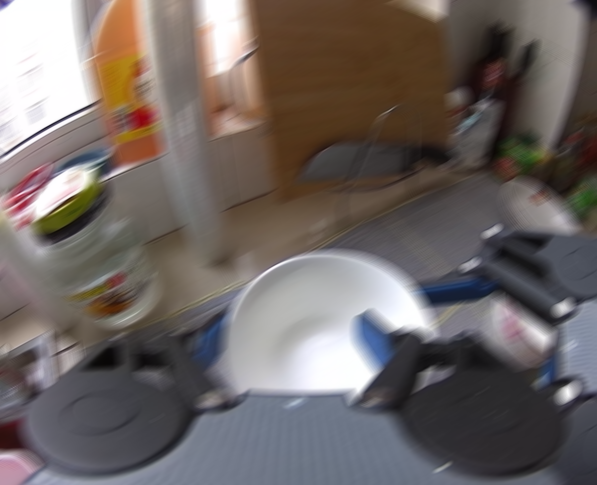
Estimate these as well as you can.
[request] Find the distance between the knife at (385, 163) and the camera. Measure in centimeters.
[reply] 33.9 cm
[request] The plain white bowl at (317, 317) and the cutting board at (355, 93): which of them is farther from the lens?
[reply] the cutting board
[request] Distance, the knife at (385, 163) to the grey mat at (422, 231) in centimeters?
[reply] 10.4 cm
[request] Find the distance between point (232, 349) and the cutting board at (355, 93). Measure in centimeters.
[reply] 29.3 cm
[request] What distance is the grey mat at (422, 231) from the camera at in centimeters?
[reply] 35.0 cm
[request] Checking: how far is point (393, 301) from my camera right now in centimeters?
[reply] 15.1 cm
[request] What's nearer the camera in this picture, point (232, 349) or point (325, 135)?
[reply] point (232, 349)
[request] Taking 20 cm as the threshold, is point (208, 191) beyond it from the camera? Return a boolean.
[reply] true
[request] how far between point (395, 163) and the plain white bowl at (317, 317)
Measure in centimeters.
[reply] 26.9 cm
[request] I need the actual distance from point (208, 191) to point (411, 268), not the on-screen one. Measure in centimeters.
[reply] 23.6 cm
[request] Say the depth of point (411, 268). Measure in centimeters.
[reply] 30.7 cm
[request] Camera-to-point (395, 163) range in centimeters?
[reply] 34.7 cm
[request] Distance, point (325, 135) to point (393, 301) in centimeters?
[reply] 20.6 cm
